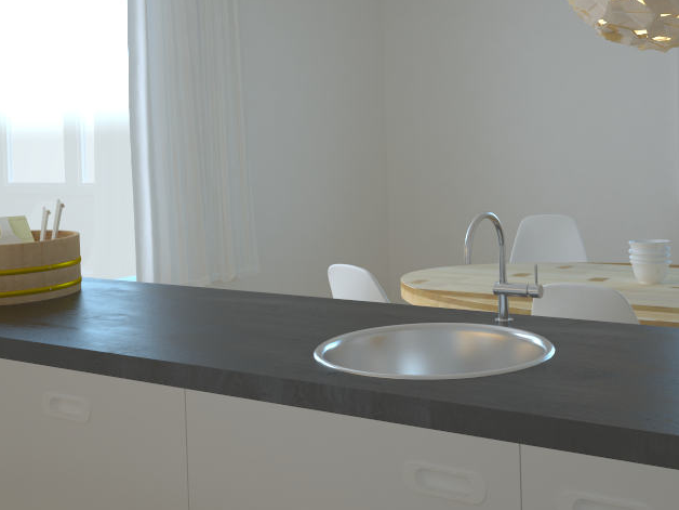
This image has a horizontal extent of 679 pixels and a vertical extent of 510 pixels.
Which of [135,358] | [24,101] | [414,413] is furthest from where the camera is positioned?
[24,101]

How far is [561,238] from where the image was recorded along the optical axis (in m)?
4.59

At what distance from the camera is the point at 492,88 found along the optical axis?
5575mm

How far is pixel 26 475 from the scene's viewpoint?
189cm

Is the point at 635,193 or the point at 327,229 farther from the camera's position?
the point at 327,229

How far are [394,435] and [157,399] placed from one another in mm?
471

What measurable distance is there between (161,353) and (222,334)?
167 millimetres

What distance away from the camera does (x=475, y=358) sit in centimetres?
179

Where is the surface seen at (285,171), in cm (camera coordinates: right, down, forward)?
(-29, -46, 528)

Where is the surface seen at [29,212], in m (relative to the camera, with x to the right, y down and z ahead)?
(-1.29, -0.18, 4.10)

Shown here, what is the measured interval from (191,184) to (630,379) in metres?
3.39

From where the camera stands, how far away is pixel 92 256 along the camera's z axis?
437 centimetres

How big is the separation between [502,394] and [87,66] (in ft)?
11.1

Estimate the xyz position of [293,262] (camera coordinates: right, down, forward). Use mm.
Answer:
(-252, 38, 5369)

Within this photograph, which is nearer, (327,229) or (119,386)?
(119,386)

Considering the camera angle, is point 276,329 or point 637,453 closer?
point 637,453

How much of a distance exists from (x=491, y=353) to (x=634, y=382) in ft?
1.40

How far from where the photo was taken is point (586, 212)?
17.5 feet

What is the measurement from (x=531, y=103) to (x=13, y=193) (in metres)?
2.89

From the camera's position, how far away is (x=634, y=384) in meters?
1.36

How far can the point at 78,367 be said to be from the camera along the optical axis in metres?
1.77

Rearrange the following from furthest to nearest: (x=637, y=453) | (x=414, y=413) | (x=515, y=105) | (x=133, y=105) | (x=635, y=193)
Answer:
(x=515, y=105)
(x=635, y=193)
(x=133, y=105)
(x=414, y=413)
(x=637, y=453)

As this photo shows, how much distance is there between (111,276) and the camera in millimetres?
4468
